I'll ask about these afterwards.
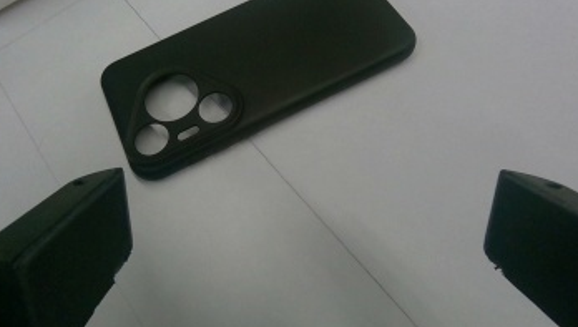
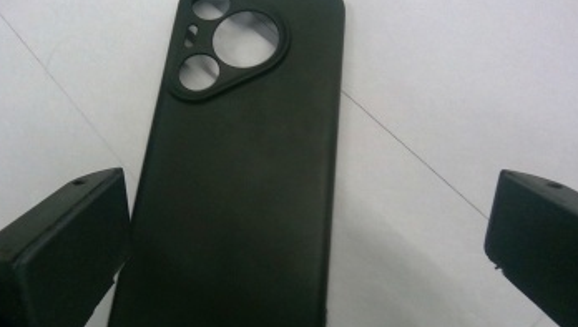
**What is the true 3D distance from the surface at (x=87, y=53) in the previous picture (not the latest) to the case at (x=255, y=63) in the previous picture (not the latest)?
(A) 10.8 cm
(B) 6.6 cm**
(A)

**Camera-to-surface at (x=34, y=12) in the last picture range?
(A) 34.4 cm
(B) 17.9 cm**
(B)

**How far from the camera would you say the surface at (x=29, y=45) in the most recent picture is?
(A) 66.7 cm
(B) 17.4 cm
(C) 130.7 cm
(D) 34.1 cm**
(B)

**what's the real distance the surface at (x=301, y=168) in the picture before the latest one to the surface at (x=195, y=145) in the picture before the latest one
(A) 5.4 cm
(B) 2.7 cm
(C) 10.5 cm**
(A)

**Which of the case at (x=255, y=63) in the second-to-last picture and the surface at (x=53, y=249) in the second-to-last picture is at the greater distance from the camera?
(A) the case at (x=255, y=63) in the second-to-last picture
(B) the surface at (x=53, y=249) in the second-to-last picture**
(A)

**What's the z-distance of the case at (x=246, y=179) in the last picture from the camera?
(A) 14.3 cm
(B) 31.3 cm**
(A)

